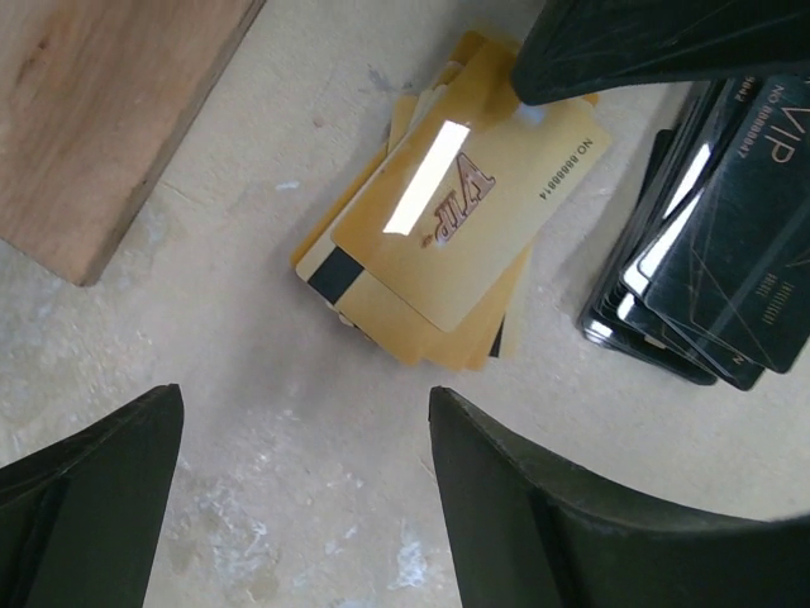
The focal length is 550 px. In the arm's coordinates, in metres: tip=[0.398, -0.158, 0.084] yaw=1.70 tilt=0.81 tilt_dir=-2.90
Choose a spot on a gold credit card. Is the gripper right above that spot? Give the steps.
Gold credit card: at (448, 212)
Where the gripper would land: (331, 362)
Offset right in the image: about 0.044 m
Offset up in the image: about 0.056 m
Image right, in the arm's axes = (cos(yaw), sin(yaw)) = (cos(1.70), sin(1.70)) = (-0.129, 0.992)
Image up, in the arm's axes = (-sin(yaw), cos(yaw)) = (-0.992, -0.129)
Move = offset right * image right + offset up * image up = 0.044 * (-0.129, 0.992) + 0.056 * (-0.992, -0.129) = (-0.061, 0.036) m
Target = tip + move = (0.398, -0.158) + (-0.061, 0.036) = (0.337, -0.122) m
Length of the move = sqrt((-0.061)^2 + 0.036^2) = 0.071 m
Lined up (within 0.02 m)? 0.071 >= 0.02, so no
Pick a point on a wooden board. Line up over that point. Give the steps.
Wooden board: at (27, 100)
Where the gripper would land: (331, 362)
Offset right in the image: about -0.113 m
Offset up in the image: about 0.099 m
Image right, in the arm's axes = (cos(yaw), sin(yaw)) = (cos(1.70), sin(1.70)) = (-0.129, 0.992)
Image up, in the arm's axes = (-sin(yaw), cos(yaw)) = (-0.992, -0.129)
Move = offset right * image right + offset up * image up = -0.113 * (-0.129, 0.992) + 0.099 * (-0.992, -0.129) = (-0.084, -0.125) m
Target = tip + move = (0.398, -0.158) + (-0.084, -0.125) = (0.314, -0.283) m
Length of the move = sqrt((-0.084)^2 + (-0.125)^2) = 0.151 m
Lined up before the move (within 0.02 m)? 0.151 >= 0.02, so no
